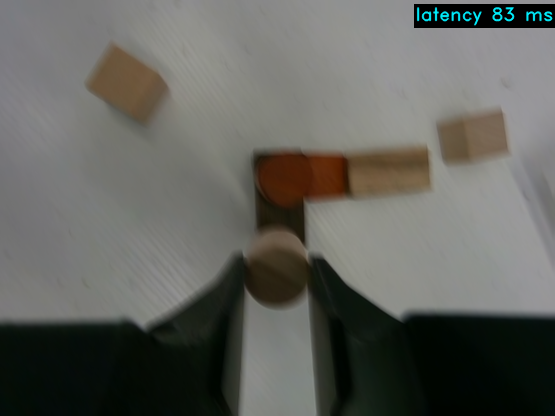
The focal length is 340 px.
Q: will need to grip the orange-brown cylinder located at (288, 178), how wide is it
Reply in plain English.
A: About 3.0 cm, judging by the image.
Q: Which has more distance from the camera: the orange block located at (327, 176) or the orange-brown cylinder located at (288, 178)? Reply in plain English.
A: The orange block is further.
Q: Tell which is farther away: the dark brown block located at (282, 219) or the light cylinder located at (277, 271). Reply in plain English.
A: the dark brown block
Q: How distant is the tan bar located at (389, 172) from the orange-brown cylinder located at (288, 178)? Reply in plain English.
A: About 8.9 cm apart.
